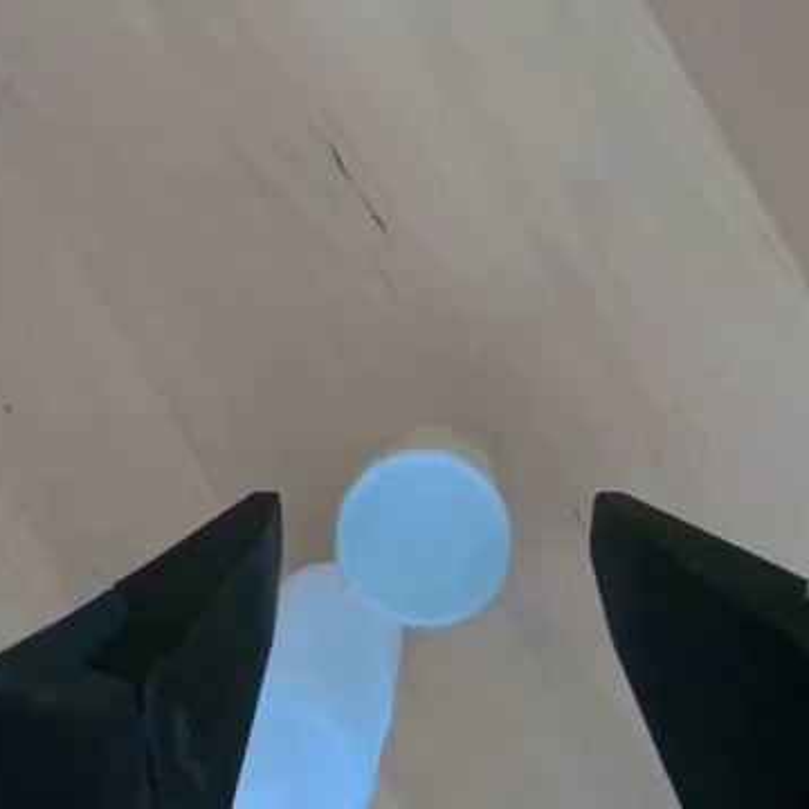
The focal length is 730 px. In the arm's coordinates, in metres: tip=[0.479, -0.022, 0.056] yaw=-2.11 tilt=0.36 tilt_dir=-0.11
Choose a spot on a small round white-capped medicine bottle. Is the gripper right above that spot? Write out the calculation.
Small round white-capped medicine bottle: at (425, 540)
Where the gripper would land: (446, 523)
Offset right in the image ≈ -0.003 m
Offset up in the image ≈ -0.002 m
Image right, in the arm's axes = (cos(yaw), sin(yaw)) = (cos(-2.11), sin(-2.11)) = (-0.513, -0.858)
Image up, in the arm's axes = (-sin(yaw), cos(yaw)) = (0.858, -0.513)
Move = offset right * image right + offset up * image up = -0.003 * (-0.513, -0.858) + (-0.002) * (0.858, -0.513) = (0.000, 0.004) m
Goal = tip + move = (0.479, -0.022) + (0.000, 0.004) = (0.479, -0.018) m
Length of the move = sqrt(0.000^2 + 0.004^2) = 0.004 m
Lined up (within 0.02 m)? 0.004 < 0.02, so yes
